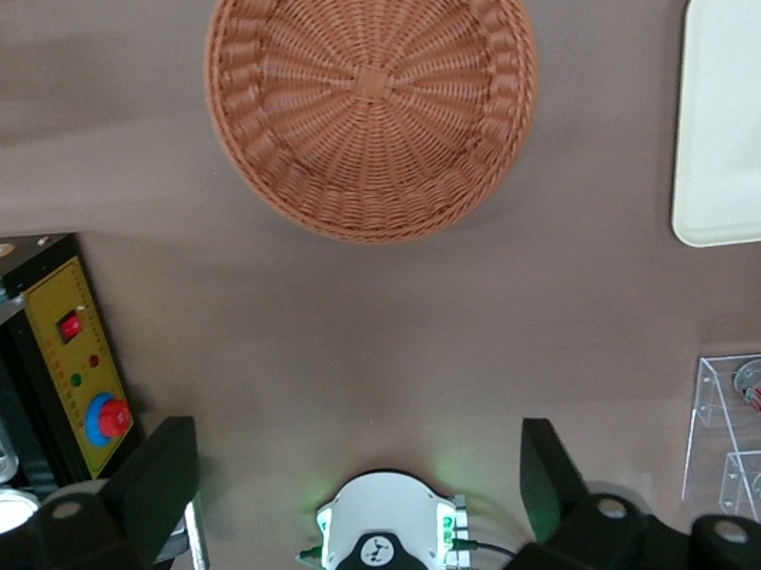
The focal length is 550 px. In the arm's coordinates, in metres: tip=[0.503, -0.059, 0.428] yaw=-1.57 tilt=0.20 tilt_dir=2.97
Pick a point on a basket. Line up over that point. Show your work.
Basket: pixel (372, 71)
Spot straight below the gripper: (403, 154)
Offset right in the image ≈ -0.028 m
Offset up in the image ≈ 0.078 m
Image right, in the arm's axes = (cos(yaw), sin(yaw)) = (cos(-1.57), sin(-1.57)) = (0.001, -1.000)
Image up, in the arm's axes = (-sin(yaw), cos(yaw)) = (1.000, 0.001)
Move = offset right · image right + offset up · image up = -0.028 · (0.001, -1.000) + 0.078 · (1.000, 0.001) = (0.078, 0.028) m
Goal = tip + move = (0.503, -0.059) + (0.078, 0.028) = (0.581, -0.031) m
Distance to move = √(0.078² + 0.028²) = 0.083 m
Lined up to begin with (within 0.02 m)? 0.083 ≥ 0.02, so no
